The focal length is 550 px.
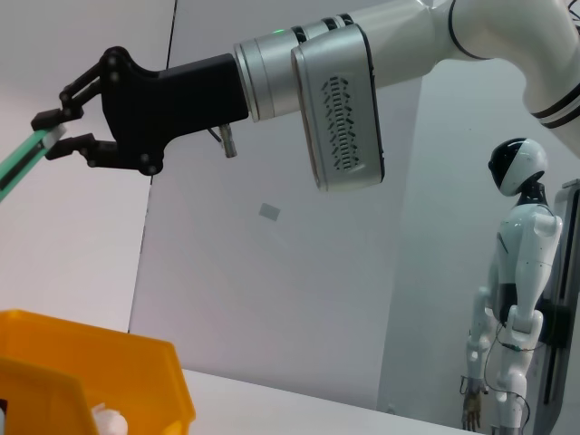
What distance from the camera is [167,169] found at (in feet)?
2.862

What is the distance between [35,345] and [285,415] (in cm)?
32.0

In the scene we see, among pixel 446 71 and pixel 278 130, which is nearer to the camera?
pixel 278 130

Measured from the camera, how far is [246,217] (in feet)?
2.779

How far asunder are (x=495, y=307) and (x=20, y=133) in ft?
5.717

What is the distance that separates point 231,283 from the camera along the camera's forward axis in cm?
84.7

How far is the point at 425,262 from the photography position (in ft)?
8.132

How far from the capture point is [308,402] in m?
0.770

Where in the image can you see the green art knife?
[16,165]

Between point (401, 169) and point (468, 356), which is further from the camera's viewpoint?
point (468, 356)

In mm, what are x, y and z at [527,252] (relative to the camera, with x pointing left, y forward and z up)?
(-760, 1737, -102)

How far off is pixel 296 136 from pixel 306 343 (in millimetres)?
313

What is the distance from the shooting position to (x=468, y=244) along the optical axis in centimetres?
244.4

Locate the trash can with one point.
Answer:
[91,372]

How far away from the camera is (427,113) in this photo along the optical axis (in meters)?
2.433

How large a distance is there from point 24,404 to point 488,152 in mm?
2312

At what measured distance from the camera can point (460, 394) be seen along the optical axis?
8.046 ft

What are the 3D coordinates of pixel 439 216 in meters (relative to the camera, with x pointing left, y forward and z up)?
(-0.688, 2.461, 0.017)

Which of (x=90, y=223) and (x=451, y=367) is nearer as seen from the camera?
(x=90, y=223)
